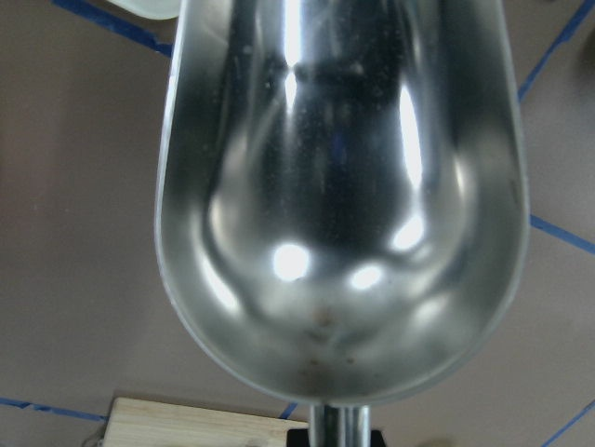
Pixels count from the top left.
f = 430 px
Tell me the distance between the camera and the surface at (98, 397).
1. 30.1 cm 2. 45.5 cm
2. 45.5 cm
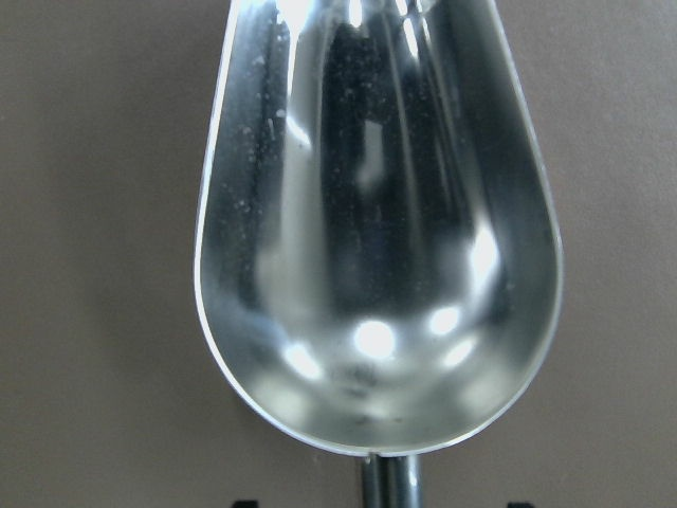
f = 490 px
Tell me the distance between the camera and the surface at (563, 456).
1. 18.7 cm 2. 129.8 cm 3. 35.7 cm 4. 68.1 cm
1. 18.7 cm
